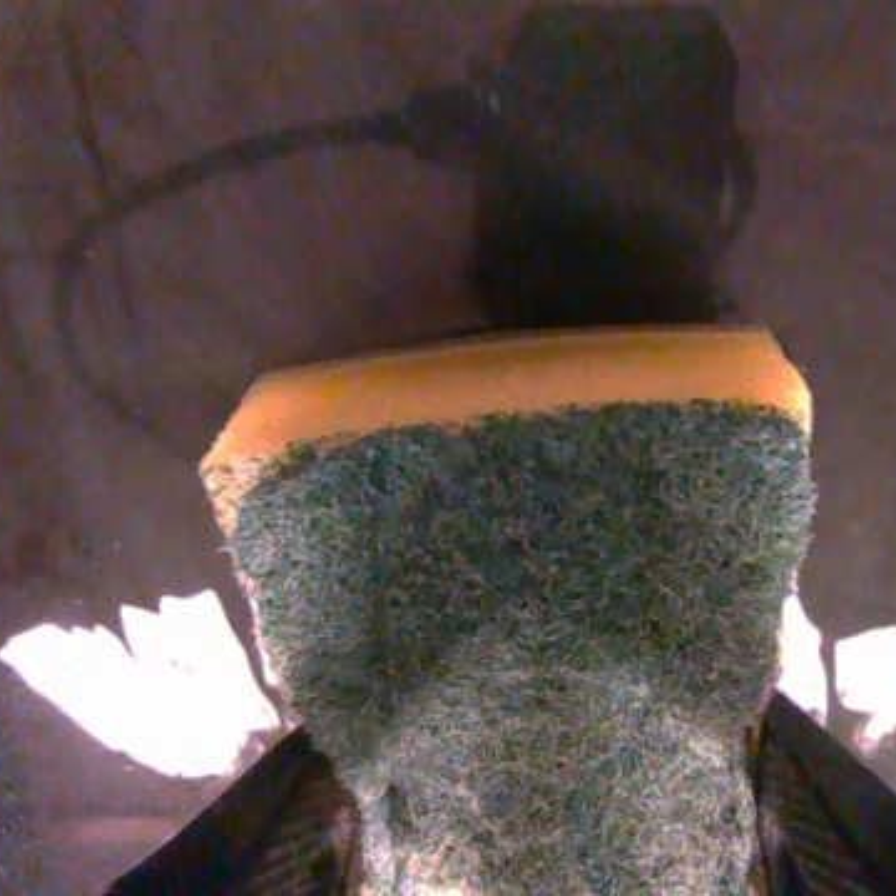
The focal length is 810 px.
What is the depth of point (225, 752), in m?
0.11
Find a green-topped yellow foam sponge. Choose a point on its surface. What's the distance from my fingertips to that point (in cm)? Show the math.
Where the fingertips would meet: at (554, 734), depth ≈ 9.5 cm
Green-topped yellow foam sponge: at (513, 506), depth ≈ 7.0 cm
Ahead = object depth - fingertip depth = 7.0 - 9.5 = -2.5 cm
Right of the fingertips ≈ -0.3 cm
Down from the fingertips ≈ -2.9 cm
Total distance = √(ahead² + right² + down²) = √((-2.5)² + (-0.3)² + (-2.9)²) = 3.8 cm
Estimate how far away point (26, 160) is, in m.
0.09
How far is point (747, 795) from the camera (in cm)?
8.2
